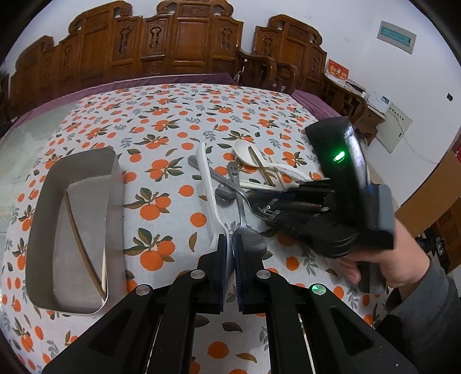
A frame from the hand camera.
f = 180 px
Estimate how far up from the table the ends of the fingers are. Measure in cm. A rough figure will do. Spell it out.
seven centimetres
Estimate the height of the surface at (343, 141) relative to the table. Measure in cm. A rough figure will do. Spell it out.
sixteen centimetres
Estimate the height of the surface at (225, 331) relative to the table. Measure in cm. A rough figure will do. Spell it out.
zero centimetres
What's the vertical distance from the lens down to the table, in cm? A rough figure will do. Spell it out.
twenty centimetres
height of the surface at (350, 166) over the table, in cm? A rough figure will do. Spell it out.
fifteen centimetres
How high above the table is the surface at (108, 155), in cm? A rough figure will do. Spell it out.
four centimetres
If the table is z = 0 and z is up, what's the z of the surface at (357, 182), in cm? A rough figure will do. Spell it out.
fourteen centimetres
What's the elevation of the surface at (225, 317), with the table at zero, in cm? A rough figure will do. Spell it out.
zero centimetres
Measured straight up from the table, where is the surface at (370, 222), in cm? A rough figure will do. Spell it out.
twelve centimetres
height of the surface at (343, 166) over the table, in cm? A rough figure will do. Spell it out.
fourteen centimetres
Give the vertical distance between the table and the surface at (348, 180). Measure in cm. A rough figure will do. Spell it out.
fourteen centimetres
